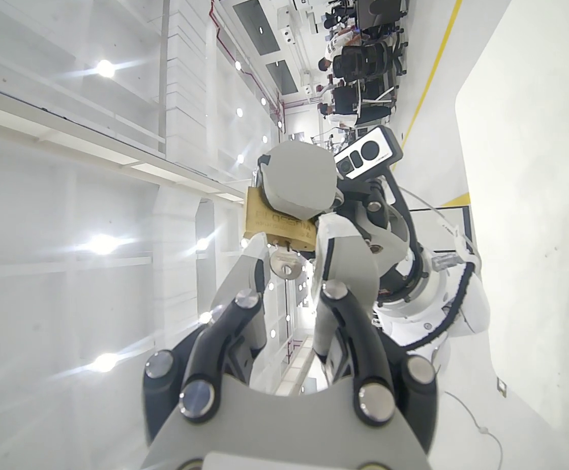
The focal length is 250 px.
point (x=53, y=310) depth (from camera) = 241.3 cm
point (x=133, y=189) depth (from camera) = 331.5 cm
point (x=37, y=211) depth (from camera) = 233.9 cm
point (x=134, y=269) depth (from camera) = 328.4 cm
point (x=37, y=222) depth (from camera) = 233.6 cm
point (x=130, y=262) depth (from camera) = 324.5 cm
